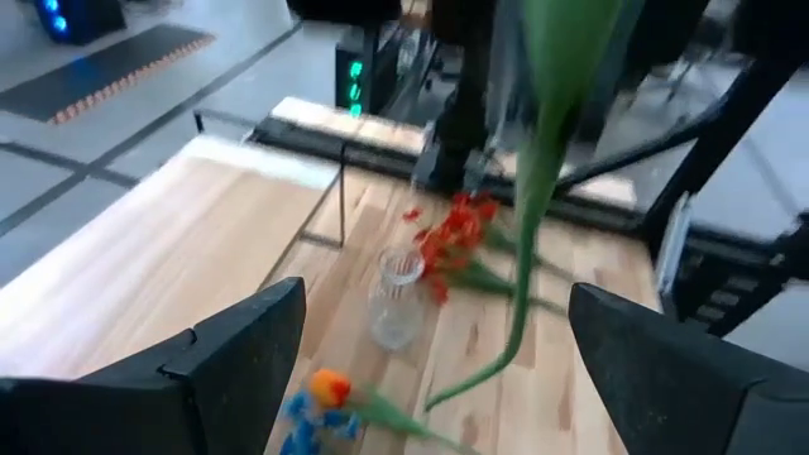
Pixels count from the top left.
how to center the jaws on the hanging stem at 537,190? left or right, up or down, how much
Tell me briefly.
2 cm right and 4 cm up, roughly.
